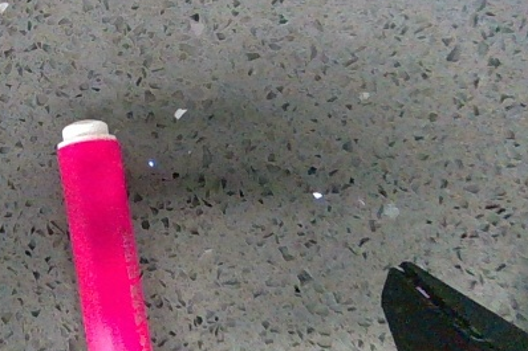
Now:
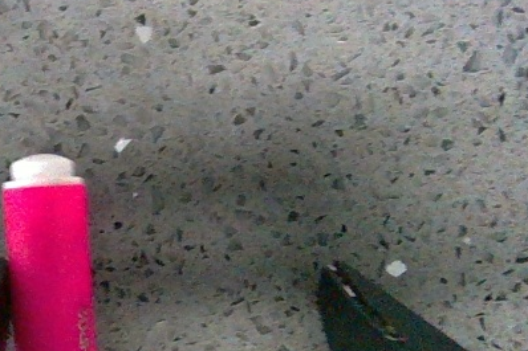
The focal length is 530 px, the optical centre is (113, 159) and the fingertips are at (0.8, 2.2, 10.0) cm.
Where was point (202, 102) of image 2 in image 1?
[242, 82]
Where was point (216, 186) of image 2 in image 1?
[253, 146]
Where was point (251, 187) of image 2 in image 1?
[279, 147]
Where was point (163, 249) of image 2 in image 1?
[211, 194]
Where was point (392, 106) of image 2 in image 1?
[390, 87]
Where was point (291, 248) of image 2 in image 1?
[310, 195]
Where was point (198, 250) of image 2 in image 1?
[238, 195]
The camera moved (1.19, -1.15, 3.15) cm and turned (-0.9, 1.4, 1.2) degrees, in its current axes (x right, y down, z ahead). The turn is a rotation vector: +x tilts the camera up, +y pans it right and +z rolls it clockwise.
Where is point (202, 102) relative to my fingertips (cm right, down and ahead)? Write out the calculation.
Same point in image 1: (242, 82)
Lens distortion: small
Corrected for the turn = (242, 82) rotated by (0.9, -1.4, -1.2) degrees = (227, 71)
Parallax in y = 71 − 102 = -31 px
Pixels from centre = 71 − 159 = -88 px
Depth = (focal length × move down − pixels from centre × move ahead) ÷ parallax = (530 × (-1.15) − (-88) × 3.15) ÷ (-31) = (-609.5 − (-277.2)) ÷ (-31) = -332.3 ÷ (-31) = 10.7 cm
Right of the camera = (x − centre x) × depth ÷ focal length = (202 − 113) × 10.7 ÷ 530 = 1.8 cm
Down from the camera = (y − centre y) × depth ÷ focal length = (102 − 159) × 10.7 ÷ 530 = -1.2 cm
Offset = (right, down, depth) − fingertips = (1.8, -1.2, 10.7) − (0.8, 2.2, 10.0) = (1.0, -3.4, 0.7) cm
Would the fingertips close on that exact spot? no
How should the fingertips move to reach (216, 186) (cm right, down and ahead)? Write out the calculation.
Same point in image 1: (253, 146)
Lens distortion: small
Corrected for the turn = (253, 146) rotated by (0.9, -1.4, -1.2) degrees = (239, 135)
Parallax in y = 135 − 186 = -51 px
Pixels from centre = 135 − 159 = -24 px
Depth = (focal length × move down − pixels from centre × move ahead) ÷ parallax = (530 × (-1.15) − (-24) × 3.15) ÷ (-51) = (-609.5 − (-75.6)) ÷ (-51) = -533.9 ÷ (-51) = 10.5 cm
Right of the camera = (x − centre x) × depth ÷ focal length = (216 − 113) × 10.5 ÷ 530 = 2.0 cm
Down from the camera = (y − centre y) × depth ÷ focal length = (186 − 159) × 10.5 ÷ 530 = 0.5 cm
Offset = (right, down, depth) − fingertips = (2.0, 0.5, 10.5) − (0.8, 2.2, 10.0) = (1.2, -1.7, 0.5) cm
Would the fingertips close on that exact spot? maybe
